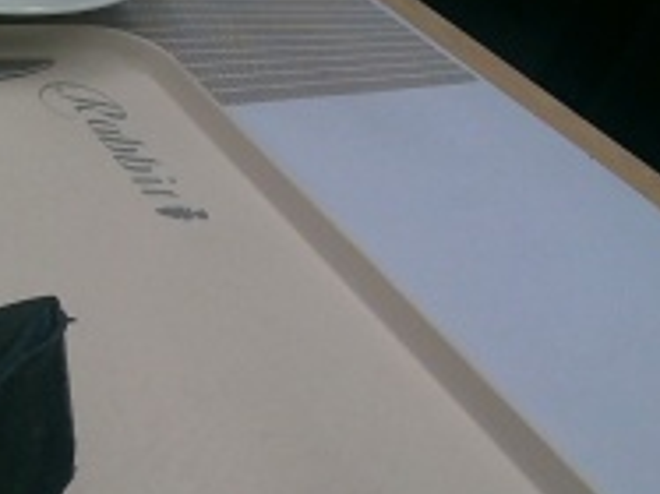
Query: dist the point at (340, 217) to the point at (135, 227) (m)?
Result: 0.093 m
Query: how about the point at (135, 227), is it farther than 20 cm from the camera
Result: Yes
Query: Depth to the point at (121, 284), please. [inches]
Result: 9.9 in
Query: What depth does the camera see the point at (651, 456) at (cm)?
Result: 28.0 cm
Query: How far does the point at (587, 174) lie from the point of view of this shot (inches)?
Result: 17.8 in
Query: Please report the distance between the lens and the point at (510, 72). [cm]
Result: 59.2 cm
